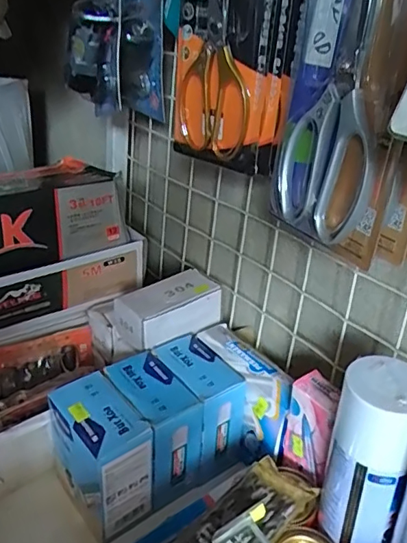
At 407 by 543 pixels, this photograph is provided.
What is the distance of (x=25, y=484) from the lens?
0.522 meters

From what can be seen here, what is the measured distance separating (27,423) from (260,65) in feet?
1.260

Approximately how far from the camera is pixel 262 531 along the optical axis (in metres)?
0.410

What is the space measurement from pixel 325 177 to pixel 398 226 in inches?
2.63

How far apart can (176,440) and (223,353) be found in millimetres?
110

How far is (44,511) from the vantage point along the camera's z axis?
55.4 centimetres

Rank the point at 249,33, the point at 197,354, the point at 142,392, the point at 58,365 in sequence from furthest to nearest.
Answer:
the point at 58,365 → the point at 197,354 → the point at 142,392 → the point at 249,33

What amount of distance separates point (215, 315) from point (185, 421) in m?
0.155

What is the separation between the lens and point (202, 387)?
0.494m

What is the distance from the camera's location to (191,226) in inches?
26.46

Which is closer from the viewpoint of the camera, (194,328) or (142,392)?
(142,392)

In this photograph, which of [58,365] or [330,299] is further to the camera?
[58,365]

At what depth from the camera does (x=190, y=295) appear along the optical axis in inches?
22.99

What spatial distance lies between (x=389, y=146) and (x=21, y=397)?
0.408 metres

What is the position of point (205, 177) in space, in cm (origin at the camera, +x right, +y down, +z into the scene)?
(0.3, -11.9, 64.5)

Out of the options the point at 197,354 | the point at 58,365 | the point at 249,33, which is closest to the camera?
the point at 249,33

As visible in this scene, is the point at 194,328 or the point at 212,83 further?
the point at 194,328

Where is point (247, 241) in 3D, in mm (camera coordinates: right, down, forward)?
(52, -35, 597)

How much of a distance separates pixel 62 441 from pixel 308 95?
1.208ft

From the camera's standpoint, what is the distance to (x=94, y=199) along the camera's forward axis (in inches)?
24.30

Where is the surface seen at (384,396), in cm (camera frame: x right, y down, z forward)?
(12.7, 8.7, 36.0)

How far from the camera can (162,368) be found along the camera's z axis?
523 mm

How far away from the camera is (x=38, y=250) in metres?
0.596
